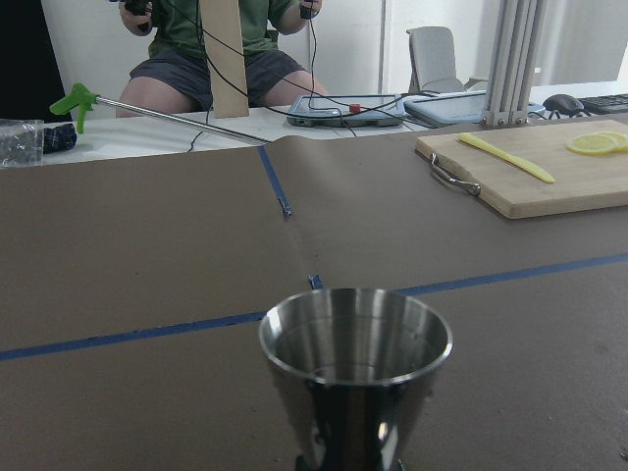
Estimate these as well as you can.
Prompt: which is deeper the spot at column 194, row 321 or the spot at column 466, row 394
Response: the spot at column 194, row 321

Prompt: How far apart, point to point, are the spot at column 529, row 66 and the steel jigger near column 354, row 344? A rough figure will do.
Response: around 656 mm

